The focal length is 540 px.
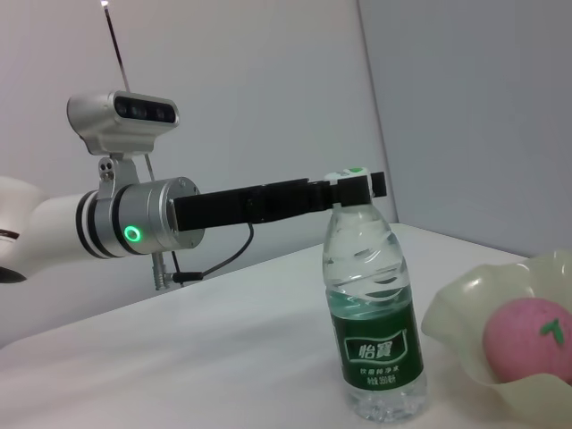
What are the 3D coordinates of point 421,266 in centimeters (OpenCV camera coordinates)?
(15.9, 6.3, 66.6)

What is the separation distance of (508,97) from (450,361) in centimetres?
30.5

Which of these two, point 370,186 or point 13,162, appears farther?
point 13,162

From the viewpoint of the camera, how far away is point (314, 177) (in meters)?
0.842

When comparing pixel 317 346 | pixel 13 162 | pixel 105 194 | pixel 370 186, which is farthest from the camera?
pixel 13 162

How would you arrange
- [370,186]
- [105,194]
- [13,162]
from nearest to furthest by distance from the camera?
[370,186] → [105,194] → [13,162]

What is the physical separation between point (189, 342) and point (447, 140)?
40.8cm

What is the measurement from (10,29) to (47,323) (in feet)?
1.272

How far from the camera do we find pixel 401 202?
85.0 centimetres

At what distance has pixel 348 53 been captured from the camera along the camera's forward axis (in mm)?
825

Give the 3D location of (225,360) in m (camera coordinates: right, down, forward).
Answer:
(-0.065, 0.141, 0.528)

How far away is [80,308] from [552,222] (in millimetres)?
603

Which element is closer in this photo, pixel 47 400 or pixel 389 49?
pixel 47 400

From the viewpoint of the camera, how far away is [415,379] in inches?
15.12

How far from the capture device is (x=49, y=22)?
71.2 centimetres

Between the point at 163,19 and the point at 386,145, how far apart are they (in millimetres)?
375

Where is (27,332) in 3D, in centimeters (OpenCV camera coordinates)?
(-35.3, 15.5, 73.0)

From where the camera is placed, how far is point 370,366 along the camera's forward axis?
0.376m

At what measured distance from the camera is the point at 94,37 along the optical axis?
73.2cm

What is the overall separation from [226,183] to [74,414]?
15.90 inches

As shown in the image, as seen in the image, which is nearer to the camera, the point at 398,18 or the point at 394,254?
the point at 394,254

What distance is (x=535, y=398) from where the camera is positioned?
313 mm

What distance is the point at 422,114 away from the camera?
29.18 inches
